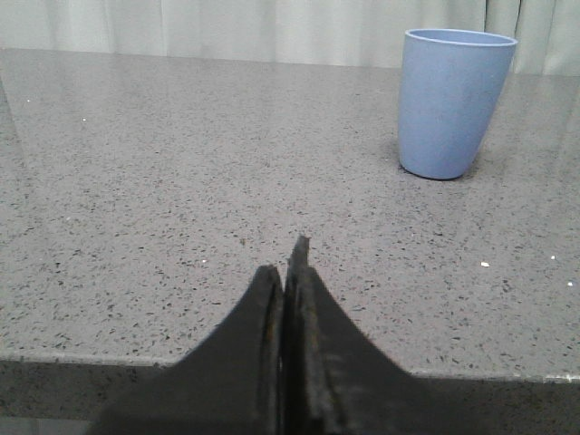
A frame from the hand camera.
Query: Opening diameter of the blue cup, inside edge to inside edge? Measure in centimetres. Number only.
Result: 7
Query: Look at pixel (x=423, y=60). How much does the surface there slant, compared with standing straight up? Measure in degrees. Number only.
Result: 3
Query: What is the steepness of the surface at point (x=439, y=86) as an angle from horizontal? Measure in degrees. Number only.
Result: 83
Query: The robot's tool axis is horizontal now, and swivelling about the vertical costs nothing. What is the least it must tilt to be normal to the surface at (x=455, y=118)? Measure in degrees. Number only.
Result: 8
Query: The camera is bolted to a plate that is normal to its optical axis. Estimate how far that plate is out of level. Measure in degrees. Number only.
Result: 60
